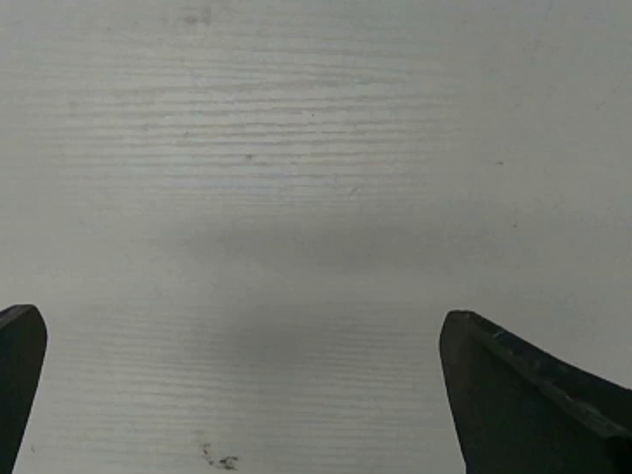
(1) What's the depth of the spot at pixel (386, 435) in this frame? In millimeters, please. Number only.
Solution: 288
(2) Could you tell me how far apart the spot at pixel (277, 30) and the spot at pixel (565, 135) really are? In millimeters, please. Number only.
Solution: 125
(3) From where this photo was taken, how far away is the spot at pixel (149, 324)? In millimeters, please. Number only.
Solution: 281
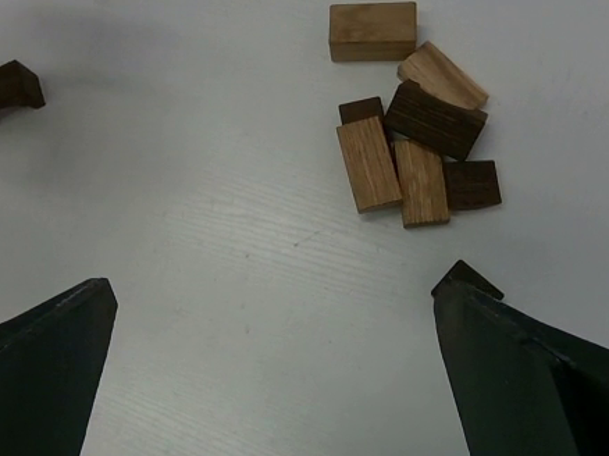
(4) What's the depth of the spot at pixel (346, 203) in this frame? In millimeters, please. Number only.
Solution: 386
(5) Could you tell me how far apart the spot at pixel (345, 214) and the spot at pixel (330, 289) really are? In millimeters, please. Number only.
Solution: 53
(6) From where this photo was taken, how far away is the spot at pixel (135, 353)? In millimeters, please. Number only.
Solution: 386
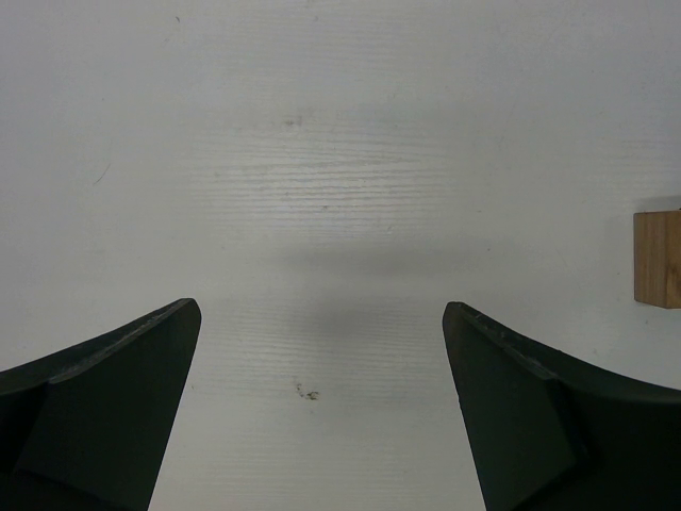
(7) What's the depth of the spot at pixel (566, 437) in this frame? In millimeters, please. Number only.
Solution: 71
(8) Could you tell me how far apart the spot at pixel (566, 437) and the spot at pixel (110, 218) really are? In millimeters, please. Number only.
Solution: 296
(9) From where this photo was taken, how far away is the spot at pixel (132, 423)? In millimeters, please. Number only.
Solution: 103
